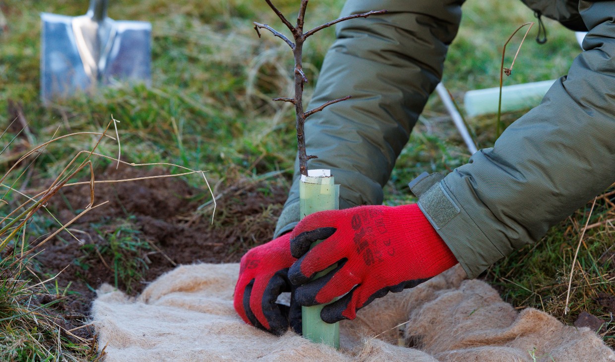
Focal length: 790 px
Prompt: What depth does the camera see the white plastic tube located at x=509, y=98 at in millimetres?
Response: Depth: 1383 mm.

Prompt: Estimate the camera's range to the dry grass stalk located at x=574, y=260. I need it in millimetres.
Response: I'd estimate 913 mm.

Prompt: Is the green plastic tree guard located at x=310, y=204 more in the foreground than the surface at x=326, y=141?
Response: Yes.

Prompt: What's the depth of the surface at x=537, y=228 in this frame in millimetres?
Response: Depth: 822 mm.

